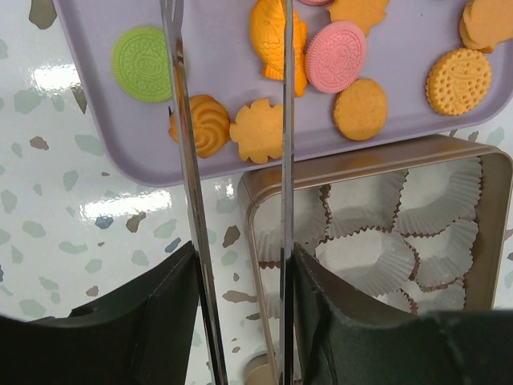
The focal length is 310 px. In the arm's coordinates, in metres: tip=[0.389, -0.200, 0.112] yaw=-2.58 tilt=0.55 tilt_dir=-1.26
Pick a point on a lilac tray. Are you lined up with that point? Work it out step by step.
Lilac tray: pixel (418, 32)
Where the gripper would land: (229, 189)
Gap right in the image: about 0.135 m
Gap up in the image: about 0.113 m
Image right, in the arm's axes = (cos(yaw), sin(yaw)) = (cos(-2.58), sin(-2.58)) = (-0.846, -0.533)
Image up, in the arm's axes = (-sin(yaw), cos(yaw)) = (0.533, -0.846)
Move = gap right * image right + gap up * image up = 0.135 * (-0.846, -0.533) + 0.113 * (0.533, -0.846) = (-0.054, -0.168) m
Target = tip + move = (0.389, -0.200) + (-0.054, -0.168) = (0.335, -0.368) m
Distance to move = sqrt((-0.054)^2 + (-0.168)^2) = 0.176 m
Lined up (within 0.02 m)? 0.176 >= 0.02, so no
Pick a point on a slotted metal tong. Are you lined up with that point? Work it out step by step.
Slotted metal tong: pixel (207, 293)
Where the gripper would land: (229, 189)
Gap right in the image: about -0.017 m
Gap up in the image: about -0.010 m
Image right, in the arm's axes = (cos(yaw), sin(yaw)) = (cos(-2.58), sin(-2.58)) = (-0.846, -0.533)
Image up, in the arm's axes = (-sin(yaw), cos(yaw)) = (0.533, -0.846)
Move = gap right * image right + gap up * image up = -0.017 * (-0.846, -0.533) + (-0.010) * (0.533, -0.846) = (0.009, 0.018) m
Target = tip + move = (0.389, -0.200) + (0.009, 0.018) = (0.398, -0.182) m
Distance to move = sqrt(0.009^2 + 0.018^2) = 0.02012 m
Lined up (within 0.02 m)? 0.02012 >= 0.02, so no
